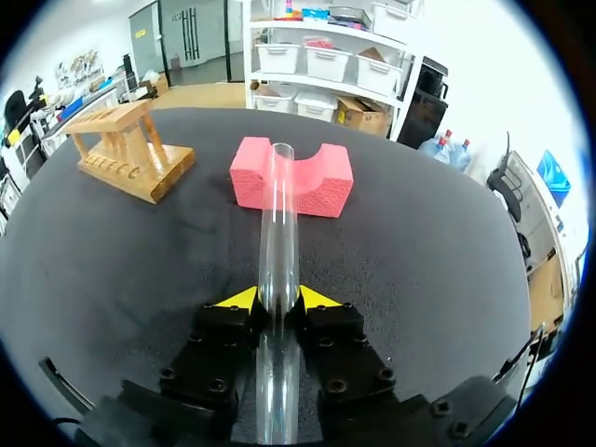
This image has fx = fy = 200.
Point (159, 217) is 0 mm above the tabletop.
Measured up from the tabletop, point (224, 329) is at 42 mm.
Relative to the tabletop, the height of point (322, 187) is 30 mm.
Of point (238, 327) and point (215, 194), point (215, 194) is lower.
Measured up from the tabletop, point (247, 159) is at 38 mm.
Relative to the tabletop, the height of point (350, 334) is 41 mm.
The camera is 119 mm above the tabletop.
